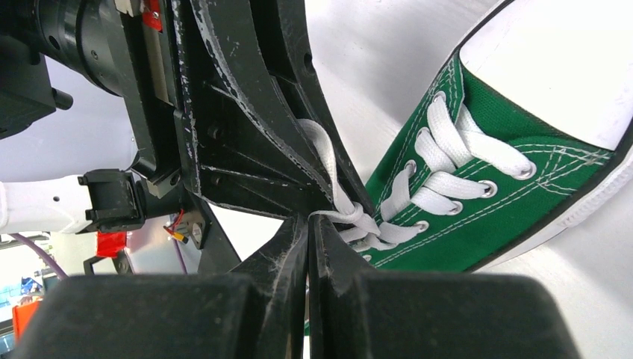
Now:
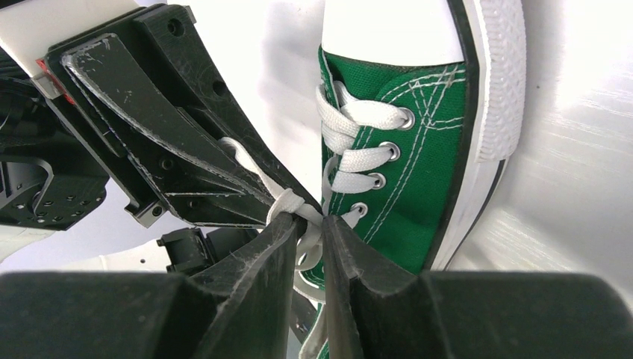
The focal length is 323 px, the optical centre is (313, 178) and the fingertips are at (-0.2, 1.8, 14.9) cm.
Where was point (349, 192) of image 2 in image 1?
[426, 210]
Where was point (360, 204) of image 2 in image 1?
[424, 222]
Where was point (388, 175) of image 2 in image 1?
[467, 206]
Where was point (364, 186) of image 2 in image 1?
[444, 210]
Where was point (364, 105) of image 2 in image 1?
[494, 143]
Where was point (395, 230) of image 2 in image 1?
[440, 250]
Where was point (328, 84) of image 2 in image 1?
[458, 102]
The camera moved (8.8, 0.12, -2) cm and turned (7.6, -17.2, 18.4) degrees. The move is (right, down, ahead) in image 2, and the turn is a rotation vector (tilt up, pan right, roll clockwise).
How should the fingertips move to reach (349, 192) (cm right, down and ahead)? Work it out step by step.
Match in image 1: (426, 210)
Lens distortion: small
Without the rotation = (426, 210) rotated by (-7.6, 17.2, -18.4) degrees = (567, 201)
Parallax in x = 567 − 349 = 218 px
Pixels from centre = 567 − 313 = 254 px
Depth = (focal length × move right − pixels from centre × move ahead) / parallax = (323 × 8.8 − 254 × (-2)) / 218 = (2842.4 − (-508)) / 218 = 3350.4 / 218 = 15.4 cm
Right of the camera = (x − centre x) × depth / focal length = (349 − 313) × 15.4 / 323 = 1.7 cm
Down from the camera = (y − centre y) × depth / focal length = (192 − 178) × 15.4 / 323 = 0.7 cm
From the fingertips = (right, down, depth) − fingertips = (1.7, 0.7, 15.4) − (-0.2, 1.8, 14.9) = (1.9, -1.1, 0.5) cm
Would closing now pinch that exact spot? maybe
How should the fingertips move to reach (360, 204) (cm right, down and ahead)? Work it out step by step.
Match in image 1: (424, 222)
Lens distortion: small
Without the rotation = (424, 222) rotated by (-7.6, 17.2, -18.4) degrees = (570, 215)
Parallax in x = 570 − 360 = 210 px
Pixels from centre = 570 − 313 = 257 px
Depth = (focal length × move right − pixels from centre × move ahead) / parallax = (323 × 8.8 − 257 × (-2)) / 210 = (2842.4 − (-514)) / 210 = 3356.4 / 210 = 16.0 cm
Right of the camera = (x − centre x) × depth / focal length = (360 − 313) × 16.0 / 323 = 2.3 cm
Down from the camera = (y − centre y) × depth / focal length = (204 − 178) × 16.0 / 323 = 1.3 cm
From the fingertips = (right, down, depth) − fingertips = (2.3, 1.3, 16.0) − (-0.2, 1.8, 14.9) = (2.5, -0.5, 1.1) cm
Would closing now pinch that exact spot? maybe
